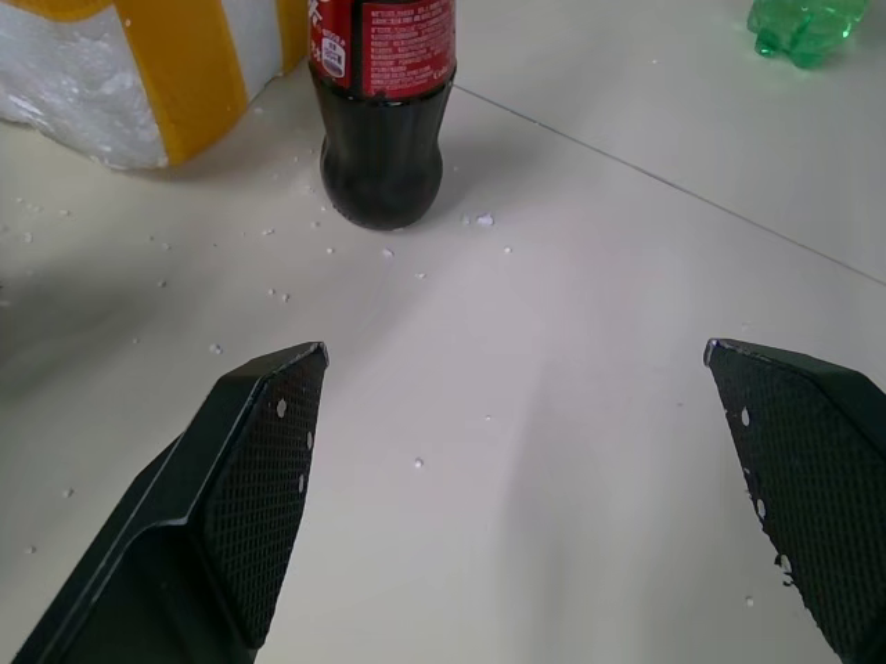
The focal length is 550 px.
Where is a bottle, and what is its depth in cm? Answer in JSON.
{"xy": [382, 54], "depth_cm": 18.8}
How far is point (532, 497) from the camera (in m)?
0.216
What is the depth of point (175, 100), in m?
0.235
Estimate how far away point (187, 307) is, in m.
0.237
